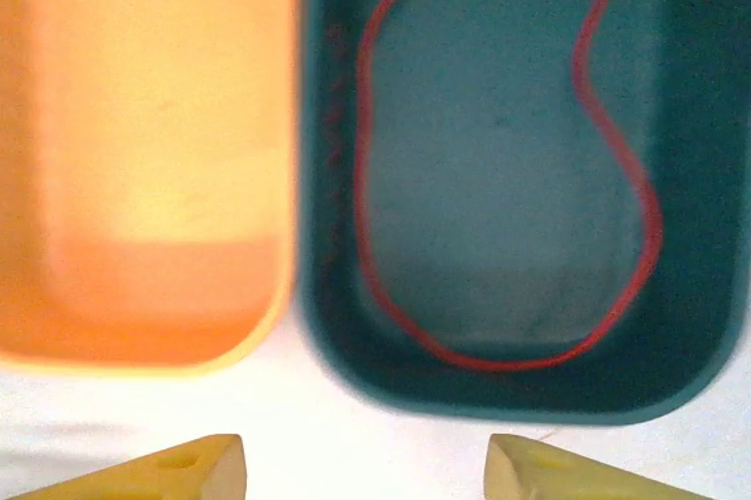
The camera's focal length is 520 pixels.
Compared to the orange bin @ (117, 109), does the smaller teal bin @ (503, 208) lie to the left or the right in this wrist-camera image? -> Right.
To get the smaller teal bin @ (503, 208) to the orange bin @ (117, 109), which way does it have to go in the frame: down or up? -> Up.
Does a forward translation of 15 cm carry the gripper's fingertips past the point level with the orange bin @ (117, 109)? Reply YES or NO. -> NO.
